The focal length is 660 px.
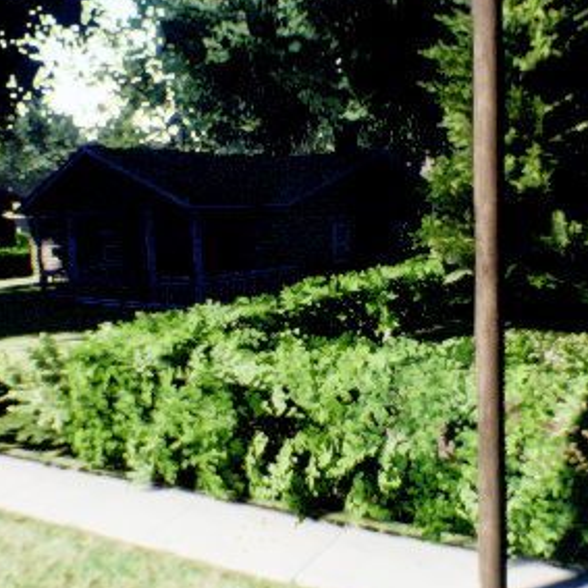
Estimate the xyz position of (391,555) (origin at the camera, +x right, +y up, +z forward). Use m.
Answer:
(0.92, -2.39, 5.97)

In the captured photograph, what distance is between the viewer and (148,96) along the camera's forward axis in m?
68.6

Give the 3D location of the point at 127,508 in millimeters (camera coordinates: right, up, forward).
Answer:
(-1771, -2348, 7447)

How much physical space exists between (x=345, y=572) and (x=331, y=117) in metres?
32.1

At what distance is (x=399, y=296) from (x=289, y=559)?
9.95m

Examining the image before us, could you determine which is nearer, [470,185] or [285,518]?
[285,518]

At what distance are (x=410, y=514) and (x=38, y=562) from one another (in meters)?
3.64

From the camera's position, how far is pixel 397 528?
6453 millimetres

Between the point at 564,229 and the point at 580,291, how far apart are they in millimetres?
1987

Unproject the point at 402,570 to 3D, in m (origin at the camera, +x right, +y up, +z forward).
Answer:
(0.97, -2.42, 5.72)

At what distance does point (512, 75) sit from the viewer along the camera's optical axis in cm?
1565

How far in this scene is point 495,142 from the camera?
4532 millimetres

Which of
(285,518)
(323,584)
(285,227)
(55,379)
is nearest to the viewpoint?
(323,584)

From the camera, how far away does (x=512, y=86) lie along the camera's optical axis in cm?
1524

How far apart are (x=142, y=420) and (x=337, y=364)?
9.88 ft

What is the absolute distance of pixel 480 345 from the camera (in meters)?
4.75

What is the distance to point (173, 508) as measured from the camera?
736 cm

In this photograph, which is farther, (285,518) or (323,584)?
(285,518)

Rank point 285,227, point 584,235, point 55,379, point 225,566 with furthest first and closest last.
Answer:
point 285,227 → point 584,235 → point 55,379 → point 225,566

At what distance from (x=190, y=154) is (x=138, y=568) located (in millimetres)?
23249

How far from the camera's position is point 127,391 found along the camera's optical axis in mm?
8027

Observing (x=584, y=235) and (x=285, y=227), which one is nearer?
(x=584, y=235)

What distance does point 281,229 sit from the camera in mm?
26355
